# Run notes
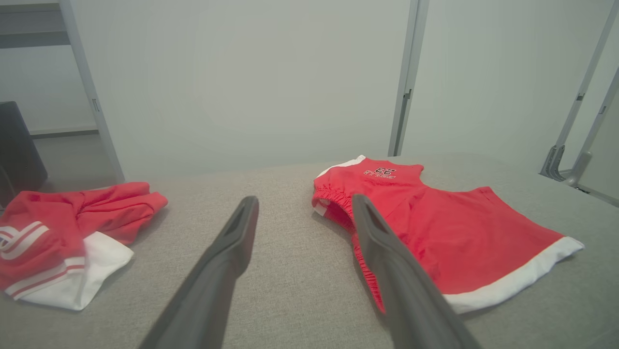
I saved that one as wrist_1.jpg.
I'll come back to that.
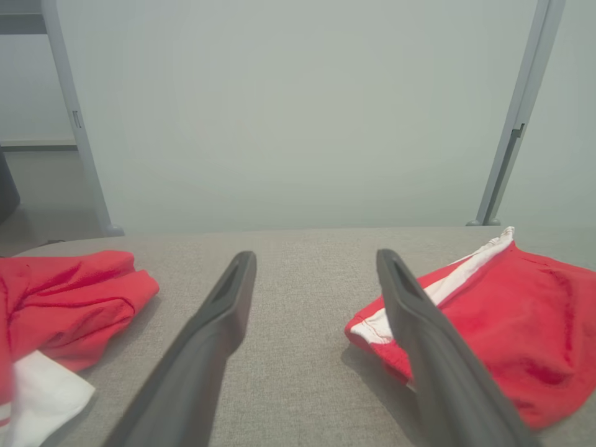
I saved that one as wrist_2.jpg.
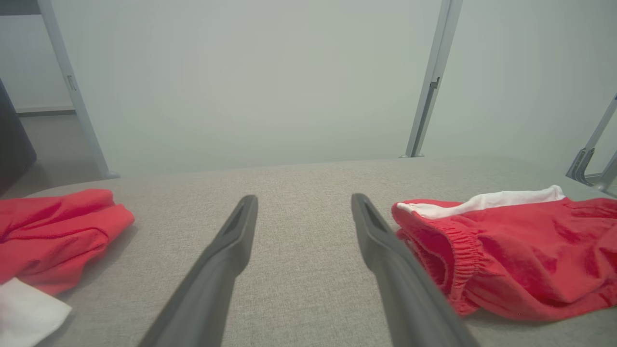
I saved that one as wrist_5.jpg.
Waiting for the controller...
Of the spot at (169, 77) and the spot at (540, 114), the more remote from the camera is the spot at (540, 114).
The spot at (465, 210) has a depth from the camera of 10.7 inches.
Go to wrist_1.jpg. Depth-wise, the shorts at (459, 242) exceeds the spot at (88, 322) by 3.3 inches.
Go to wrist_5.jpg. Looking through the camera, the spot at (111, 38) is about 20.6 inches away.
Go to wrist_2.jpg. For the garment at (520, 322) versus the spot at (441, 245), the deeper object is the spot at (441, 245).
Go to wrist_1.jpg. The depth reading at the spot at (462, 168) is 21.0 inches.
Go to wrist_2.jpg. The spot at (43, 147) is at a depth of 94.7 inches.
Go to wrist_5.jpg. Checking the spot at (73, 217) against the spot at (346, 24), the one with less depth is the spot at (73, 217).
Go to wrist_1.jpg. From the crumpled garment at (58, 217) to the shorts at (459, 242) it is 18.7 inches.
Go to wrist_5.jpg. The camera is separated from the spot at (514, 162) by 20.6 inches.
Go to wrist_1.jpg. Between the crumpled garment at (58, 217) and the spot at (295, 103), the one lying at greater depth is the spot at (295, 103).
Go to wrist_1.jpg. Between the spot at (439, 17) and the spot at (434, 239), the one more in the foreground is the spot at (434, 239).
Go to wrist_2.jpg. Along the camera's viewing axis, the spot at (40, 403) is 7.5 inches out.
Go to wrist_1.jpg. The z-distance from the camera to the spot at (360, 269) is 10.6 inches.
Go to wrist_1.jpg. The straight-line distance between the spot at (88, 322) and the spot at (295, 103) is 28.5 inches.
